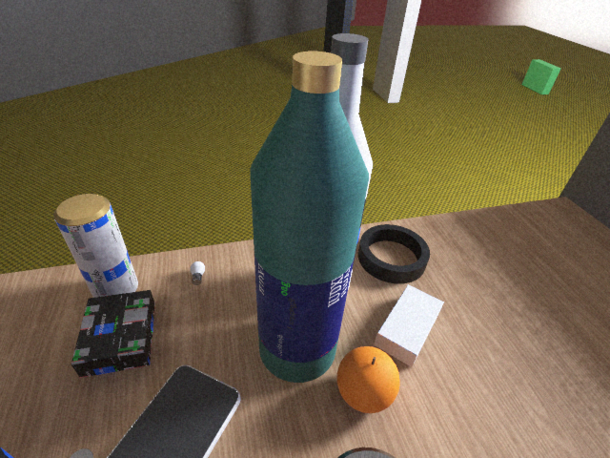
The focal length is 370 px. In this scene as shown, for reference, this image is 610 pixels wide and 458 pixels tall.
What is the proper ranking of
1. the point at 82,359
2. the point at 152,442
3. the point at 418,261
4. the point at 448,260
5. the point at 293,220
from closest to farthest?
the point at 293,220, the point at 152,442, the point at 82,359, the point at 418,261, the point at 448,260

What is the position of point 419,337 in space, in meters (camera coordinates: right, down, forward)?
(0.128, 0.121, 0.412)

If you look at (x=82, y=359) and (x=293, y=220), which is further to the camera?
(x=82, y=359)

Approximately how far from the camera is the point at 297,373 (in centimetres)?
37.8

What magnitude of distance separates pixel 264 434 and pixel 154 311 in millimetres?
199

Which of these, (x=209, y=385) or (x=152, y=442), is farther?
(x=209, y=385)

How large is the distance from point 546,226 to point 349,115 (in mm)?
474

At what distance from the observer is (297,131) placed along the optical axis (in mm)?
233

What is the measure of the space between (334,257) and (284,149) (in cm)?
9.0

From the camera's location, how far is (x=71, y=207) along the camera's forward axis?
382mm

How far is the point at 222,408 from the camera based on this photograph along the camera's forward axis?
35.8cm

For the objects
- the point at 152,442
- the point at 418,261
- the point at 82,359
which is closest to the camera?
the point at 152,442

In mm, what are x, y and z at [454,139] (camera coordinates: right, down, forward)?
(917, -548, 2273)

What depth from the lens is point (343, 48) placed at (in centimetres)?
29.9

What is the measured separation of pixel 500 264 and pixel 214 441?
44.7cm

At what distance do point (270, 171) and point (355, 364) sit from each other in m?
0.21

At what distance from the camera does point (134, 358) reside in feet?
1.25

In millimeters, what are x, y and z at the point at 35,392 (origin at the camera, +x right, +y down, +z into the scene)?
(-269, 163, 369)

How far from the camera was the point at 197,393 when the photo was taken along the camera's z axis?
14.50 inches

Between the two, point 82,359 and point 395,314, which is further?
point 395,314

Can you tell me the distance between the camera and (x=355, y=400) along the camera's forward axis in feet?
1.13

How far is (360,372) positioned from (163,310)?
0.825 ft

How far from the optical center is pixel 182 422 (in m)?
0.35
